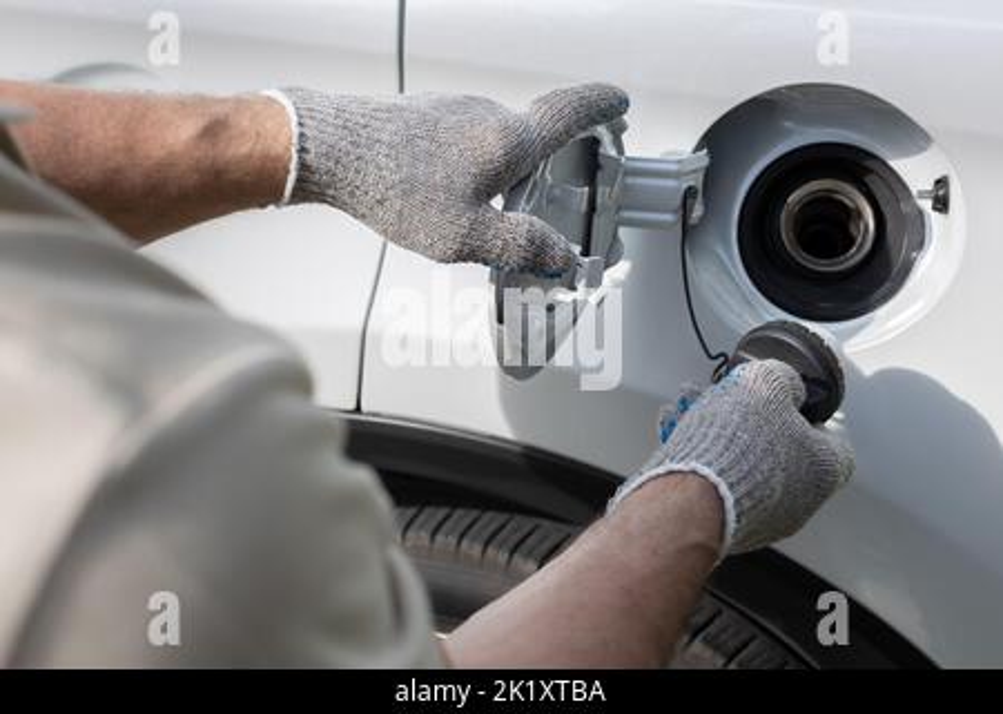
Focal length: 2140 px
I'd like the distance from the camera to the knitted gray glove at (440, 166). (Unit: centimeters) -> About 122.3 cm.
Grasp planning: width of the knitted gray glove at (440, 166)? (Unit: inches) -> 3.6 in wide.
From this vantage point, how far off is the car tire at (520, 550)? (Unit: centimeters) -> 136.2 cm.
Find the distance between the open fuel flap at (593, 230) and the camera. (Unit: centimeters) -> 127.7 cm from the camera.
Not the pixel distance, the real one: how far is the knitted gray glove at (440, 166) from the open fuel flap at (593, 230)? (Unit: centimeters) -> They're about 11.0 cm apart.
